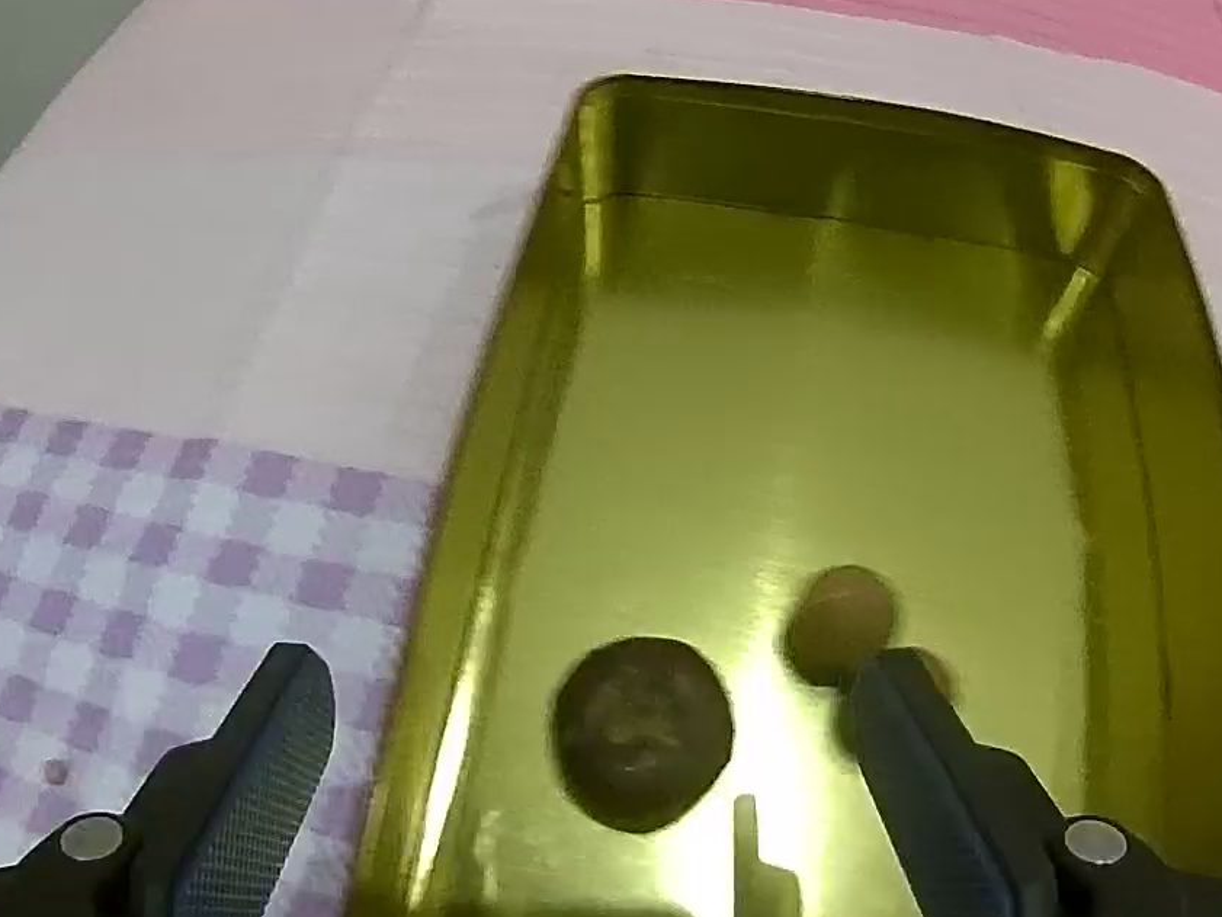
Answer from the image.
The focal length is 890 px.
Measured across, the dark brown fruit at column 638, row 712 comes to 3.9 cm.
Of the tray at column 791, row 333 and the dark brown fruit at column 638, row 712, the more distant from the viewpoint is the tray.
